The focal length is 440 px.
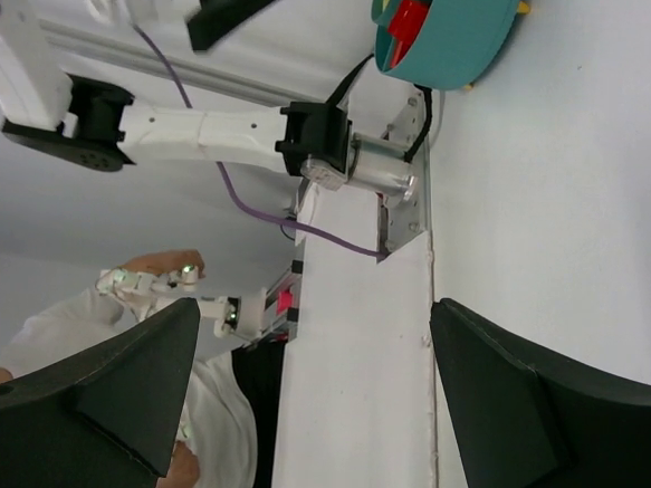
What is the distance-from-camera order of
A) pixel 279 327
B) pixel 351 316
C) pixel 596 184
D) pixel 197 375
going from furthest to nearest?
pixel 197 375
pixel 279 327
pixel 351 316
pixel 596 184

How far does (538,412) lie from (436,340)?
67 millimetres

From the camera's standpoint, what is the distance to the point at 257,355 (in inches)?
44.28

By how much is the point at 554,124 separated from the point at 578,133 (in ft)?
0.092

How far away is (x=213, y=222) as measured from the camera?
1686 mm

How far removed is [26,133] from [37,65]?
3.36 inches

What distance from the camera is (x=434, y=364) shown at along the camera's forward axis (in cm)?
42.7

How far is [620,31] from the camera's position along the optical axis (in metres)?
0.293

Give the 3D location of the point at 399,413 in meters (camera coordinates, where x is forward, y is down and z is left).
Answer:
(0.469, 0.182, -0.079)

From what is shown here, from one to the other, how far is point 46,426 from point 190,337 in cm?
7.4

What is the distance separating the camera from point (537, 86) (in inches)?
14.22

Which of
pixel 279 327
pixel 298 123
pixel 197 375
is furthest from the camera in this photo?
pixel 197 375

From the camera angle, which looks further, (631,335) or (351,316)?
(351,316)

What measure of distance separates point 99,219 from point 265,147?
1.425 meters

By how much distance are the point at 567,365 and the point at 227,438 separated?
1073 millimetres

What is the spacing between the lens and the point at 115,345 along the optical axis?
0.101m

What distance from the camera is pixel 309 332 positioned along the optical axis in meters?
0.854

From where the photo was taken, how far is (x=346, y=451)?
22.95 inches

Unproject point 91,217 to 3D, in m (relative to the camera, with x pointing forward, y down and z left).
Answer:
(1.645, -0.101, 0.888)

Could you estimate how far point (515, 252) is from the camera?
34.9 cm

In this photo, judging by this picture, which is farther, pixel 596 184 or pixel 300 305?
pixel 300 305

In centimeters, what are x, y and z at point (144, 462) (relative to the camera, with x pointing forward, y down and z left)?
(10.3, 5.2, 4.3)
